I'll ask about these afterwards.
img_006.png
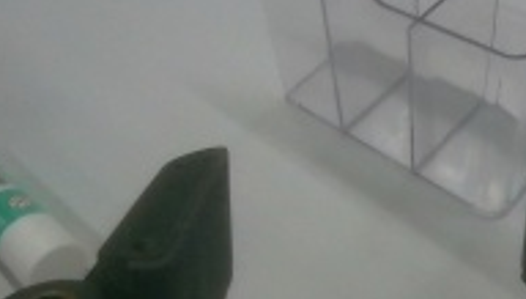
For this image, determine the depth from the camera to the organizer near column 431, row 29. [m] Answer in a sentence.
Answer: The organizer near column 431, row 29 sits about 0.192 meters away.
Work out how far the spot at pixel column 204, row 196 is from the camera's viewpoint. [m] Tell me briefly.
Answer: Depth: 0.087 meters.
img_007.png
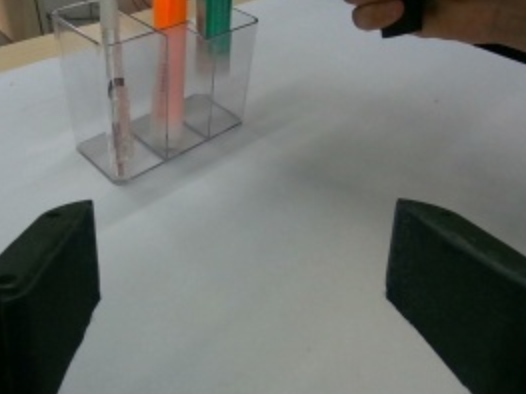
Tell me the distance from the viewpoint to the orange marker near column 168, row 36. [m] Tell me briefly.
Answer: Depth: 0.248 meters.
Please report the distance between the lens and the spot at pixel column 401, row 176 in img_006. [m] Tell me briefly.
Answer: Close to 0.260 meters.
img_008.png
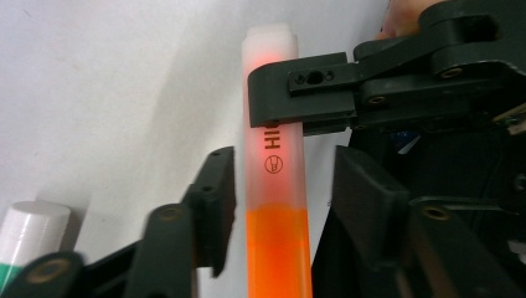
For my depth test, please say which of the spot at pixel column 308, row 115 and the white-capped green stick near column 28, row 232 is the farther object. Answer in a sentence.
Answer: The white-capped green stick near column 28, row 232 is further.
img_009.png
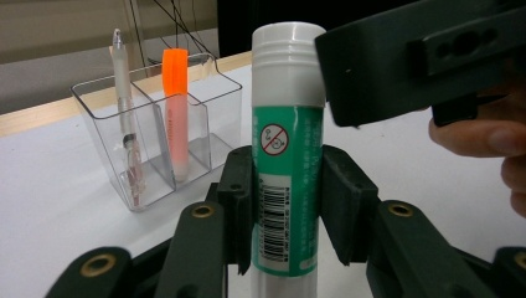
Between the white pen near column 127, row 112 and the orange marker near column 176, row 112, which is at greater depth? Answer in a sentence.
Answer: The orange marker lies farther out.
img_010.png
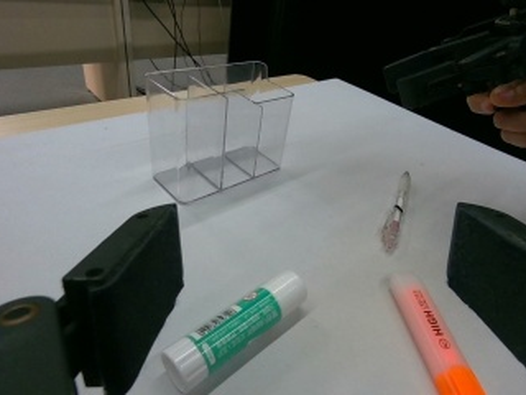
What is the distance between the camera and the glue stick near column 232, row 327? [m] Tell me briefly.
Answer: 0.207 meters.
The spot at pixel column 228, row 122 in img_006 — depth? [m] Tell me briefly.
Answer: Maybe 0.304 meters.
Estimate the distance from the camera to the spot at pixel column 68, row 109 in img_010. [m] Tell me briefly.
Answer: 0.507 meters, roughly.
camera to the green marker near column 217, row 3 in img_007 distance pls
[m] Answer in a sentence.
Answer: I'd estimate 0.288 meters.
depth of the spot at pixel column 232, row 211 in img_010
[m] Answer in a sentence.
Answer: It's roughly 0.332 meters from the lens.
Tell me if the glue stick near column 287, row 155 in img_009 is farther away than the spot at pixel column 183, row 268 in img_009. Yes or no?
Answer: yes
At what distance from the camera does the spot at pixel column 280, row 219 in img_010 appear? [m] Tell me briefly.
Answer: 0.329 meters, roughly.
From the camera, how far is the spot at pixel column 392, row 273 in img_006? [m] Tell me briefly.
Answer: Close to 0.230 meters.
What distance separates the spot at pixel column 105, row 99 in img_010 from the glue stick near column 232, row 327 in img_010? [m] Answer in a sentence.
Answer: My estimate is 2.002 meters.
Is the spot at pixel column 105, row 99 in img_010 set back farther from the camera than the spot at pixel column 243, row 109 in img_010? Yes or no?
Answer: yes
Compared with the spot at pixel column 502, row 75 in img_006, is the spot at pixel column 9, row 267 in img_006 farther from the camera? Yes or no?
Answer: yes
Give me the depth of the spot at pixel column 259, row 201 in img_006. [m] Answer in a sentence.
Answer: The spot at pixel column 259, row 201 in img_006 sits about 0.267 meters away.
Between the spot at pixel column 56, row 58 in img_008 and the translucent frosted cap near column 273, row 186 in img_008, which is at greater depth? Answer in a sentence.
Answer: The spot at pixel column 56, row 58 in img_008 is deeper.
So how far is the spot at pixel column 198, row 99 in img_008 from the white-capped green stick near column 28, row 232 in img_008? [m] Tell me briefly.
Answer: ~0.112 meters
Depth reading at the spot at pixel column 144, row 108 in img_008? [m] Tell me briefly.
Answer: 0.166 meters, roughly.
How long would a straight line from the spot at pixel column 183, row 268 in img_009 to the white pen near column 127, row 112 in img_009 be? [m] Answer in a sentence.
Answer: It comes to 0.168 meters.
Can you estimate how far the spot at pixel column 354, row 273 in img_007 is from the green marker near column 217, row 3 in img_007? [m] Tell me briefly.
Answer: About 0.195 meters apart.
